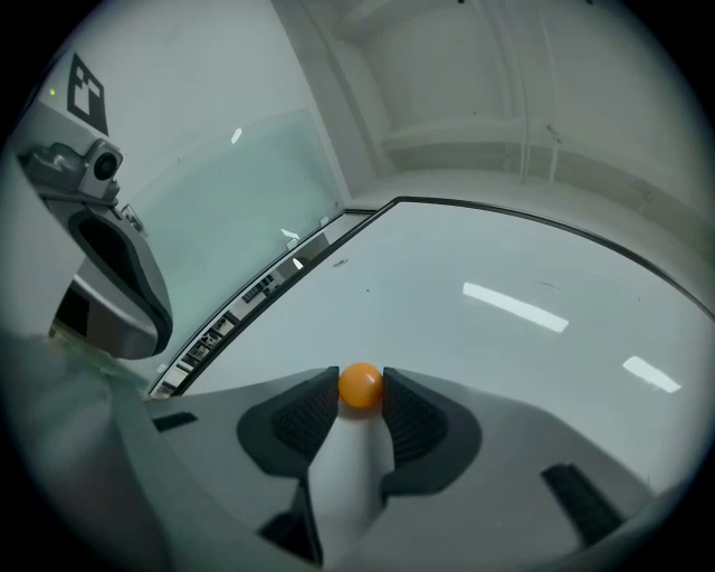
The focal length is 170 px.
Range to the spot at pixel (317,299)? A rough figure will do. Maybe 19 cm.
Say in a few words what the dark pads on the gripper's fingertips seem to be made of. Rubber or soft plastic
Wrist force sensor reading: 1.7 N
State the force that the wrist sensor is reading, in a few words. 1.7 N
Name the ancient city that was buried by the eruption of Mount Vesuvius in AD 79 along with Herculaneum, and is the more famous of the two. Pompeii
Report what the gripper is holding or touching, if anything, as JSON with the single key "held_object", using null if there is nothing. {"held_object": "orange ball"}
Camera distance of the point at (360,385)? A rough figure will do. Roughly 10 cm from the viewpoint.
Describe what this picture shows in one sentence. A fisheye view from a gripper shows a small orange ball between two dark fingertips, with a glossy white surface beyond and another piece of robotic equipment with a camera on the left.
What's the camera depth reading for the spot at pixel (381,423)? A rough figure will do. It's about 9 cm away.
